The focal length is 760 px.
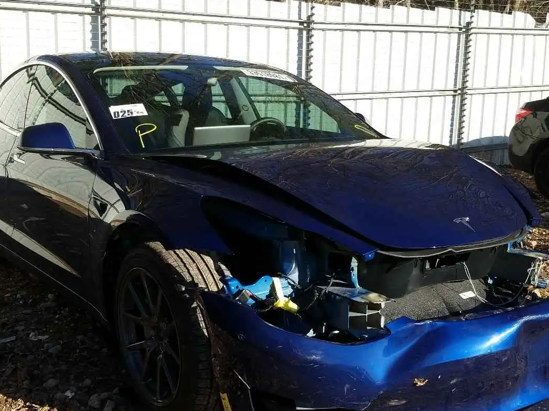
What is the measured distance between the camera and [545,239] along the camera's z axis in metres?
6.37

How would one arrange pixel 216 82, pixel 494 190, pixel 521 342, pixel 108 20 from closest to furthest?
pixel 521 342, pixel 494 190, pixel 216 82, pixel 108 20

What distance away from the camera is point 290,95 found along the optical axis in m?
4.45

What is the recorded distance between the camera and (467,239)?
9.12 feet

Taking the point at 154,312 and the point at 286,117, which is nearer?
the point at 154,312

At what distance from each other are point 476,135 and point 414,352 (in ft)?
32.9

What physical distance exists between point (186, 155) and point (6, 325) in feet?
5.90

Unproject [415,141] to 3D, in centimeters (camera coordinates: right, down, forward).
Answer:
(71, -32, 385)

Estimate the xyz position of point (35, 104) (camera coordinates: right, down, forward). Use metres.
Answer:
(-1.36, -0.57, 4.33)

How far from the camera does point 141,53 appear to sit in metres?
4.48

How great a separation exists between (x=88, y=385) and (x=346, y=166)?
157 centimetres

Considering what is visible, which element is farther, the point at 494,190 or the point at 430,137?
the point at 430,137

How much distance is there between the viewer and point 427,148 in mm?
3601

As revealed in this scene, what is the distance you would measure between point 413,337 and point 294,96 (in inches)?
88.9

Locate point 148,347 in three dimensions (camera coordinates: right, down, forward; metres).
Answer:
(-0.52, 0.58, 3.07)

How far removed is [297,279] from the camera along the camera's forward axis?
283 centimetres

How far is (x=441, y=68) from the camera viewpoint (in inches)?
450

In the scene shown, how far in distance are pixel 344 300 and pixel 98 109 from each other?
1751 millimetres

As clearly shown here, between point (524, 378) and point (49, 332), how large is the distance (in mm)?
2604

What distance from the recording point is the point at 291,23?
979cm

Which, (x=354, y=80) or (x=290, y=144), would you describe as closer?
(x=290, y=144)

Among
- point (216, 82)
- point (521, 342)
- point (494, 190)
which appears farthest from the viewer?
point (216, 82)

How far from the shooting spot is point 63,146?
3535 mm
